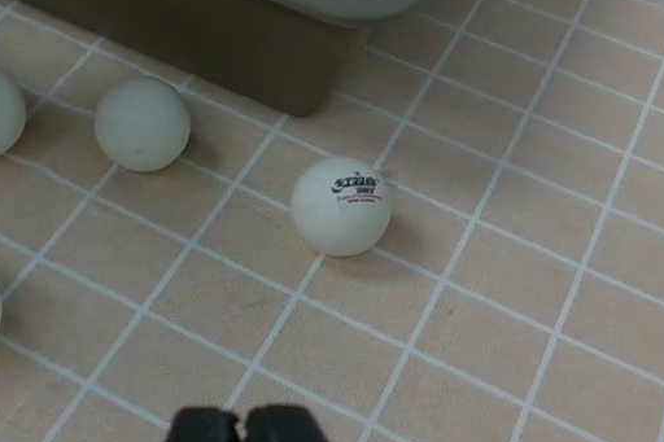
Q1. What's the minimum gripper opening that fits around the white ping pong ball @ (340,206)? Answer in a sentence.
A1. The physical width of the white ping pong ball @ (340,206) comes out to 1.5 in.

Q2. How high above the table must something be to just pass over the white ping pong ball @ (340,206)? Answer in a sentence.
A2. The top of the white ping pong ball @ (340,206) is 1.5 in above the table.

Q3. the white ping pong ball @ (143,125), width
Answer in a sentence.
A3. The span of the white ping pong ball @ (143,125) from edge to edge is 1.5 in.

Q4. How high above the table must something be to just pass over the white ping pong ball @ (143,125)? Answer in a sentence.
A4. Measured up from the table, the highest point of the white ping pong ball @ (143,125) is at 1.4 in.

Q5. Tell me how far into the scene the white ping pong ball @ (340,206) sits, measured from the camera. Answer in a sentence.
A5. The photo places the white ping pong ball @ (340,206) at a depth of 17.8 in.

